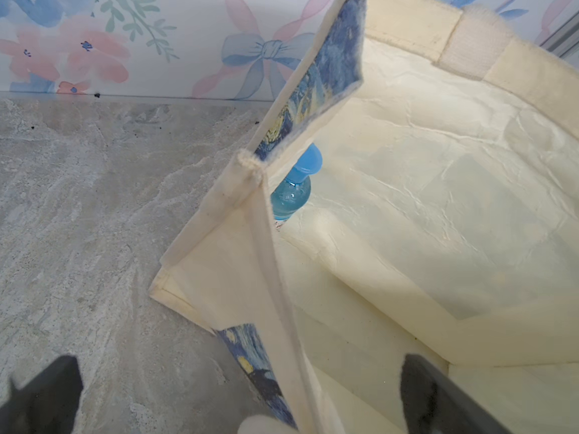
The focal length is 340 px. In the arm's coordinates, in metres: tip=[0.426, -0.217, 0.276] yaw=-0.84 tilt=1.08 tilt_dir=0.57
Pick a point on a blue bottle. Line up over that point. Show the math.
Blue bottle: pixel (291, 195)
Spot straight below the gripper: (162, 403)
Offset right in the image ≈ 0.080 m
Offset up in the image ≈ 0.135 m
Image right, in the arm's axes = (cos(yaw), sin(yaw)) = (cos(-0.84), sin(-0.84)) = (0.667, -0.745)
Image up, in the arm's axes = (-sin(yaw), cos(yaw)) = (0.745, 0.667)
Move = offset right * image right + offset up * image up = 0.080 * (0.667, -0.745) + 0.135 * (0.745, 0.667) = (0.154, 0.030) m
New position = tip + move = (0.426, -0.217) + (0.154, 0.030) = (0.580, -0.187) m
Distance to move = sqrt(0.154^2 + 0.030^2) = 0.157 m
Lined up before moving (within 0.02 m)? 0.157 >= 0.02, so no
